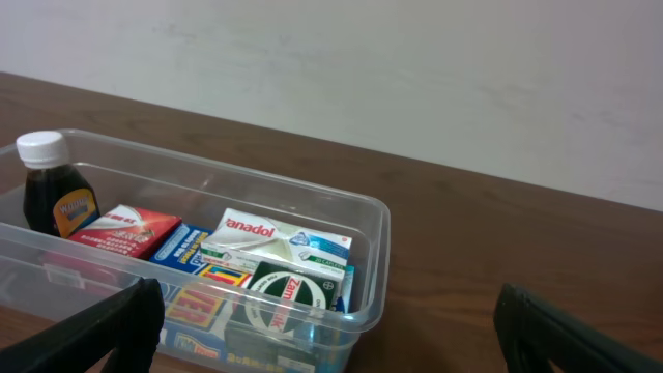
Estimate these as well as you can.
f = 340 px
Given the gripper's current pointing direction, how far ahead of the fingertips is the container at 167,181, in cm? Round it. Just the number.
22

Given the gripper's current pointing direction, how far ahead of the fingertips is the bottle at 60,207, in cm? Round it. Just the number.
17

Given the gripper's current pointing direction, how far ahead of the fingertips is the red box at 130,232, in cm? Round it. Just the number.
17

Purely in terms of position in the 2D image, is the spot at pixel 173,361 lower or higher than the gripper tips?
lower

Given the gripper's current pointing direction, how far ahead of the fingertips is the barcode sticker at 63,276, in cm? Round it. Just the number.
11

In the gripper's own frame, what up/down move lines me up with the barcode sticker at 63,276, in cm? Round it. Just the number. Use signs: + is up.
-8

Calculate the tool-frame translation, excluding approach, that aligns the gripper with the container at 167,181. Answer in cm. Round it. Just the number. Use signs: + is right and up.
-16, -6

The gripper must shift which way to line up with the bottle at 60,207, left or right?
left

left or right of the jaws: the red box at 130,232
left

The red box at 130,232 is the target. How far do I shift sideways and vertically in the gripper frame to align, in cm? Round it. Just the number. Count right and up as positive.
-17, -9

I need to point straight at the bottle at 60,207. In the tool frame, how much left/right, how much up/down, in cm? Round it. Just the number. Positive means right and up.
-22, -6

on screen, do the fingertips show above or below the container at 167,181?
below

